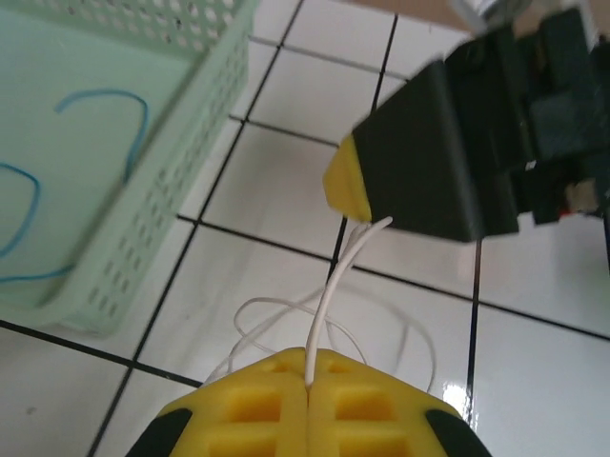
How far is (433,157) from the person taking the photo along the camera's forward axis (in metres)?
0.120

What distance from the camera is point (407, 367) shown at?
0.766 feet

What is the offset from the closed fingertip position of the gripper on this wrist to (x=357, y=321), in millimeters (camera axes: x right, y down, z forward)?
(34, 25, 150)

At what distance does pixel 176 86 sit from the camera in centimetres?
31.8

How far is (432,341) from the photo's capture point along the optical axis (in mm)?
242

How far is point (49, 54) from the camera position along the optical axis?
322 mm

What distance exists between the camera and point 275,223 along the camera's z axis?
271mm

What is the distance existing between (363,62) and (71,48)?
0.863 feet

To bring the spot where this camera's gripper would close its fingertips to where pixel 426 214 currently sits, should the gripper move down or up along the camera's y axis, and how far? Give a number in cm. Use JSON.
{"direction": "up", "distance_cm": 3.9}

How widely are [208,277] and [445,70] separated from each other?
0.188 m

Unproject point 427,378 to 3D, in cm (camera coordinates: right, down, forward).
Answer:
(7.7, 9.1, 23.2)

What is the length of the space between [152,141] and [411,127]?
23.0 cm

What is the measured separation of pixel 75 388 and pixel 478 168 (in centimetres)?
23.5

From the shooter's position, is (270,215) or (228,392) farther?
(270,215)

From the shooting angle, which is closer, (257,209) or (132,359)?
(132,359)

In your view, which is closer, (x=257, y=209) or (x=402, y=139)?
(x=402, y=139)

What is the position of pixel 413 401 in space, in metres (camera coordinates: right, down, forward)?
(0.020, 0.031, 0.067)

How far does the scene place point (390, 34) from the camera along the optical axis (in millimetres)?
379

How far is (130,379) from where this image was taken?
0.714 feet

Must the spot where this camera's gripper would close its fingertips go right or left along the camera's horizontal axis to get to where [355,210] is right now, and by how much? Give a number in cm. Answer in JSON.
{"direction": "right", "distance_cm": 1.8}

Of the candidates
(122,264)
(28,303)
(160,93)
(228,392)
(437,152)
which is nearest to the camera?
(228,392)

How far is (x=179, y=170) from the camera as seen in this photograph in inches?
9.51

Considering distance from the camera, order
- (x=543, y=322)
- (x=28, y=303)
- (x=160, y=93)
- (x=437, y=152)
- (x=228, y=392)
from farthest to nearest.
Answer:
(x=160, y=93)
(x=543, y=322)
(x=28, y=303)
(x=437, y=152)
(x=228, y=392)

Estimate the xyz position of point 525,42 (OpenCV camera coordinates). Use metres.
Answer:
(0.070, -0.059, 0.118)

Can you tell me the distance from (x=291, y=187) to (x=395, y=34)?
0.216 meters

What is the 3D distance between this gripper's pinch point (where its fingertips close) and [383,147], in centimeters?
7.7

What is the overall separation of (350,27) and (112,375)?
0.368m
